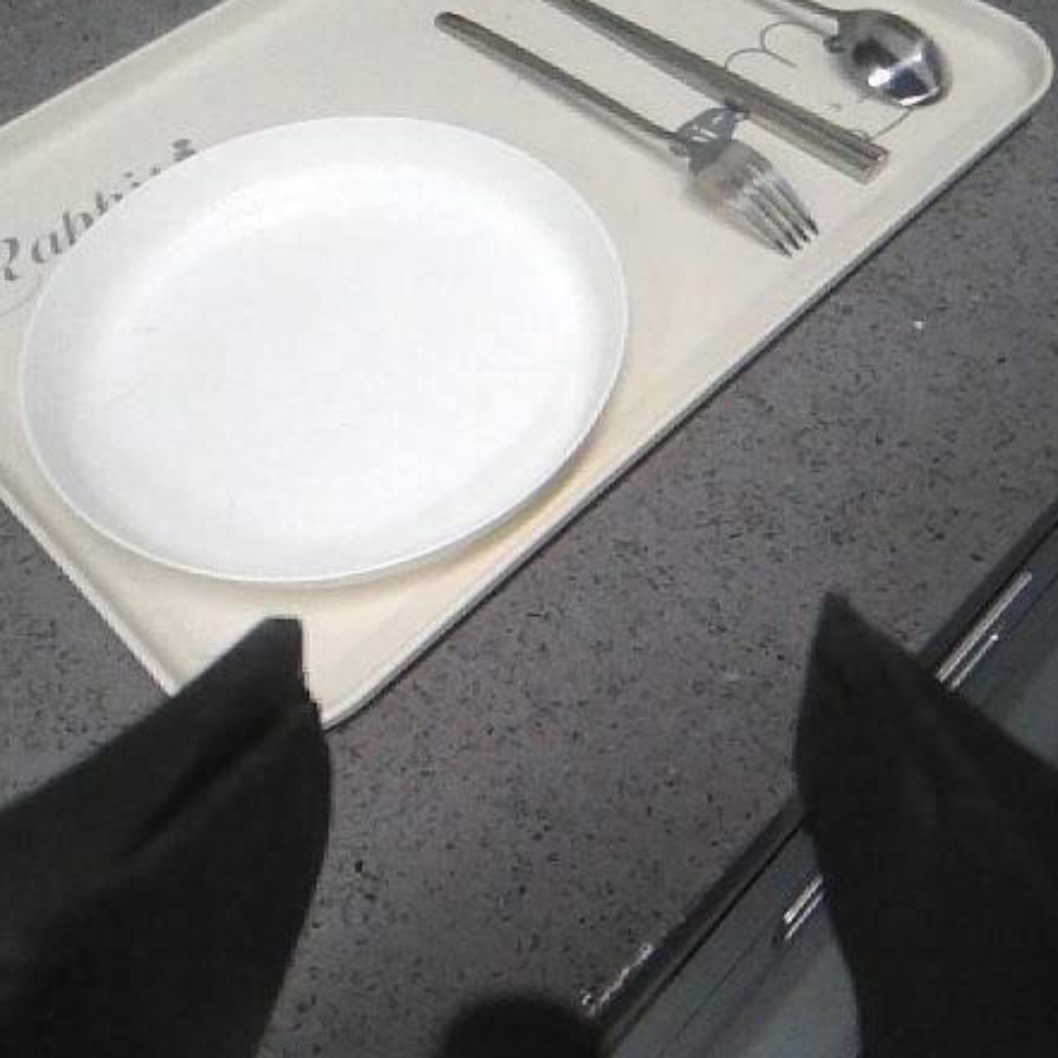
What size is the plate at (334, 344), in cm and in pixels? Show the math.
Physical size ≈ 18.2 cm
Opposite edges: (22, 350), (622, 350)
Size in pixels = 622 − 22 = 600 px
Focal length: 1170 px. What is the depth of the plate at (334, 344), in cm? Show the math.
Depth = focal length × physical size ÷ size in pixels = 1170 × 18.2 ÷ 600 = 35.5 cm
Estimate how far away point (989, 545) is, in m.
0.329
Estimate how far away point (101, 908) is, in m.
0.070
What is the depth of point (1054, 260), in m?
0.388
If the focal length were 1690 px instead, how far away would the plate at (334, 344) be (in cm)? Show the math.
Depth = focal length × physical size ÷ size in pixels = 1690 × 18.2 ÷ 600 = 51.3 cm
